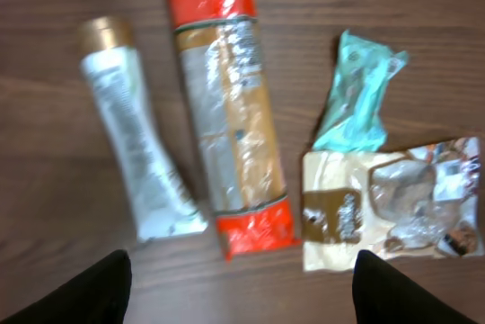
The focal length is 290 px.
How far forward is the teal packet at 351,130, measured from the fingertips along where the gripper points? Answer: 225 mm
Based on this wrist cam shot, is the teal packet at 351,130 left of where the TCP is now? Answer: no
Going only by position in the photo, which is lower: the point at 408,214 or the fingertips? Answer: the fingertips
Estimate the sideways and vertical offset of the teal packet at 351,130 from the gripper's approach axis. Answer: right by 122 mm and down by 35 mm
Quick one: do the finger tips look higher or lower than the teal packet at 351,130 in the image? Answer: lower
